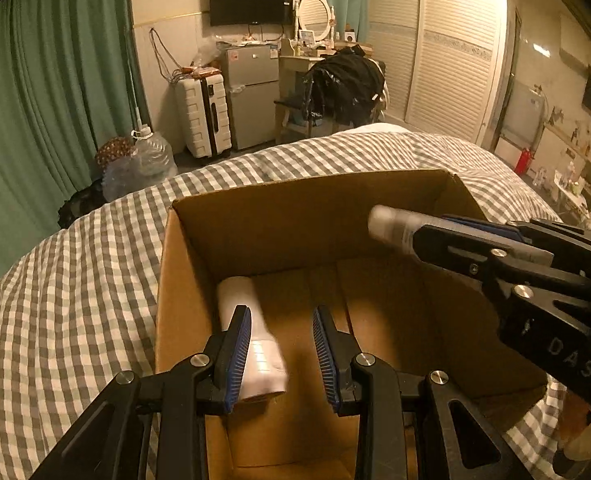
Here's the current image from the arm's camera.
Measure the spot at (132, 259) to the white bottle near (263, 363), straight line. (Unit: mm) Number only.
173
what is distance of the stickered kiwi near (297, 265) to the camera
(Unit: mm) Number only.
Not visible.
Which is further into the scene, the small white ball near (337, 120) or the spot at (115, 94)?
Small white ball not visible.
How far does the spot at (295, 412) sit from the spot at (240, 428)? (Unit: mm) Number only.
44
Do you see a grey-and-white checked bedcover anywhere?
Yes.
